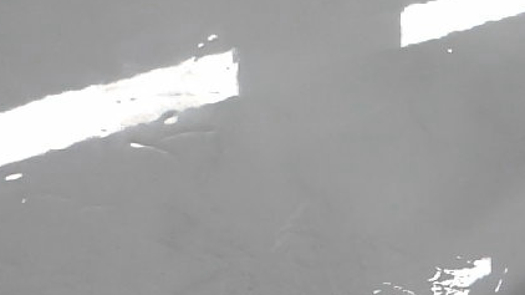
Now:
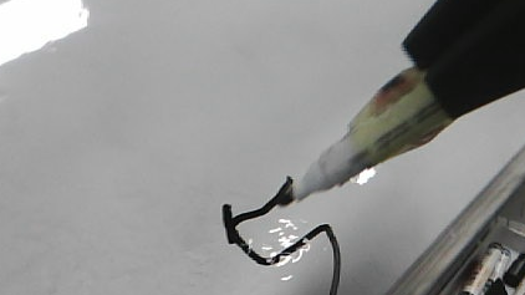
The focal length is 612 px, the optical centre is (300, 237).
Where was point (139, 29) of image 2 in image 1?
[333, 90]
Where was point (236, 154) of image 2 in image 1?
[402, 213]
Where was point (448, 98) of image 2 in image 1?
moved
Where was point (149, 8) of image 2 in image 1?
[345, 73]
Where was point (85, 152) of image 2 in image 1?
[272, 188]
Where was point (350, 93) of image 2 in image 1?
[516, 175]
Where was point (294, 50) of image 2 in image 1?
[467, 127]
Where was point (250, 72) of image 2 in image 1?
[424, 141]
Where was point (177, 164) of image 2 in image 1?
[348, 213]
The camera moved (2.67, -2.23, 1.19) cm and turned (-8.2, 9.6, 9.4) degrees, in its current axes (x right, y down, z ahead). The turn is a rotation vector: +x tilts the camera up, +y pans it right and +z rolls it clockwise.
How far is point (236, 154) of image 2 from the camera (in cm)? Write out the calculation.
Same point in image 1: (402, 213)
Lens distortion: small
Without the rotation = (402, 213) rotated by (8.2, -9.6, -9.4) degrees = (287, 117)
Shift in x = 287 − 236 = 51 px
Pixels from centre = 287 − 300 = -13 px
Depth = (focal length × move right − pixels from centre × move ahead) / shift = (612 × 2.67 − (-13) × 1.19) / 51 = (1634.04 − (-15.47)) / 51 = 1649.51 / 51 = 32.3 cm
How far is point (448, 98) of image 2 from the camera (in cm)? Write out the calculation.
Same point in image 1: it moved, so can't triangulate
Depth by eye ≈ 21.2 cm
